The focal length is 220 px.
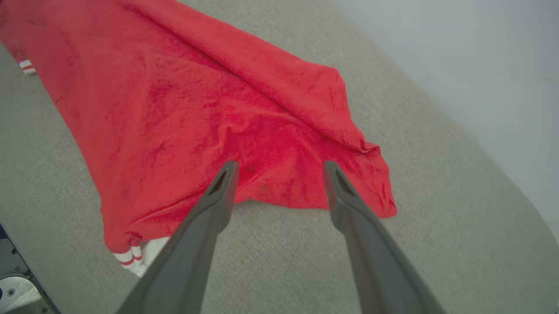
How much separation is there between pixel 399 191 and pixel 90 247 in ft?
1.074

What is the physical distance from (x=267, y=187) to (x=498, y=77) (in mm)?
502

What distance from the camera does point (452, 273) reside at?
0.239m

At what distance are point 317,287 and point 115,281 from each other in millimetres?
186

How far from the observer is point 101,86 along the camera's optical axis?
0.204 meters

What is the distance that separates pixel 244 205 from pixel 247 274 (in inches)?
2.53

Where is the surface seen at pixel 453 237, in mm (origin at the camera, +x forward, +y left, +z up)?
(252, -214, -102)

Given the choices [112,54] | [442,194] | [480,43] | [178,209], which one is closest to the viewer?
[178,209]

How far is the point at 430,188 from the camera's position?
0.872 ft

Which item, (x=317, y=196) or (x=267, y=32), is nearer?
(x=317, y=196)

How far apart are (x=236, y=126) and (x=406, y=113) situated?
0.242 m

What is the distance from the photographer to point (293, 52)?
0.934 ft

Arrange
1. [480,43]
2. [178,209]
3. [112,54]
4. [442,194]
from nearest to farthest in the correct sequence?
1. [178,209]
2. [112,54]
3. [442,194]
4. [480,43]

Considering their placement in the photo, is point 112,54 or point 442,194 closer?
point 112,54

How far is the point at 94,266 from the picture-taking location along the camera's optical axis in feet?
0.609

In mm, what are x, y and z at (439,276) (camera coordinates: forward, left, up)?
(234, -185, -140)

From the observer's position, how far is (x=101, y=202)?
190 mm

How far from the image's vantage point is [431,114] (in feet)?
1.055

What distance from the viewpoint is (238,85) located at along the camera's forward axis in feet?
0.782

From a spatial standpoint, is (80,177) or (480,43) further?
(480,43)

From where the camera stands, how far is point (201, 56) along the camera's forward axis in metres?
0.242

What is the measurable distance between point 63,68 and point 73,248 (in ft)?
0.582

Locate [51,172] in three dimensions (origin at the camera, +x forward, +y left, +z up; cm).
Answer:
(19.9, 22.4, -1.7)
